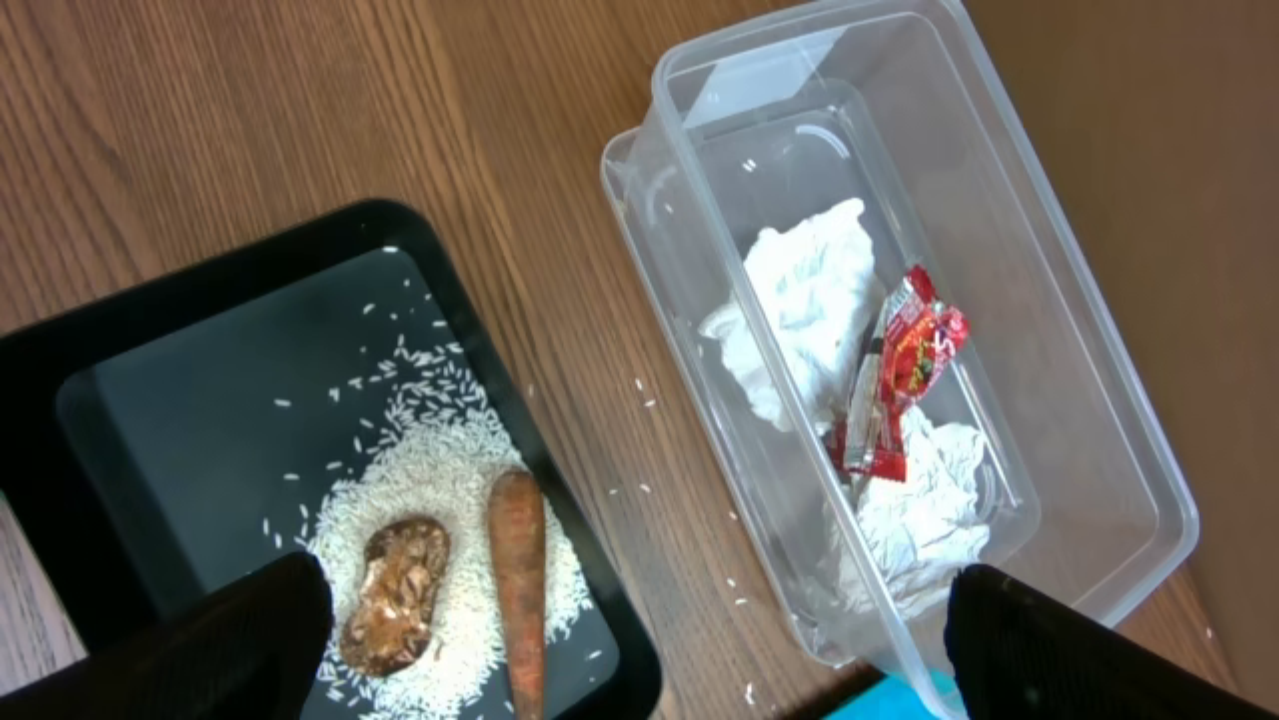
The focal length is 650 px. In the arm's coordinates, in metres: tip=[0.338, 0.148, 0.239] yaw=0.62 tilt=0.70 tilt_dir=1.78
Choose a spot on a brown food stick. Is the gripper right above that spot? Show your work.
Brown food stick: at (516, 519)
Going straight down, the gripper lands at: (488, 512)
Gap right in the image ~ 0.011 m
Gap up in the image ~ -0.003 m
Image right, in the arm's axes = (cos(yaw), sin(yaw)) = (cos(0.62), sin(0.62)) = (0.814, 0.581)
Image up, in the arm's axes = (-sin(yaw), cos(yaw)) = (-0.581, 0.814)
Move = gap right * image right + gap up * image up = 0.011 * (0.814, 0.581) + (-0.003) * (-0.581, 0.814) = (0.011, 0.004) m
Target = tip + move = (0.338, 0.148) + (0.011, 0.004) = (0.349, 0.152) m
Length of the move = sqrt(0.011**2 + 0.004**2) = 0.012 m
Lined up (within 0.02 m)? 0.012 < 0.02, so yes
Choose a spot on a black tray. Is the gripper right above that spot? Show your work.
Black tray: at (148, 379)
Going straight down, the gripper lands at: (488, 512)
Gap right in the image ~ -0.150 m
Gap up in the image ~ 0.057 m
Image right, in the arm's axes = (cos(yaw), sin(yaw)) = (cos(0.62), sin(0.62)) = (0.814, 0.581)
Image up, in the arm's axes = (-sin(yaw), cos(yaw)) = (-0.581, 0.814)
Move = gap right * image right + gap up * image up = -0.150 * (0.814, 0.581) + 0.057 * (-0.581, 0.814) = (-0.155, -0.041) m
Target = tip + move = (0.338, 0.148) + (-0.155, -0.041) = (0.183, 0.107) m
Length of the move = sqrt((-0.155)**2 + (-0.041)**2) = 0.160 m
Lined up (within 0.02 m)? 0.160 >= 0.02, so no
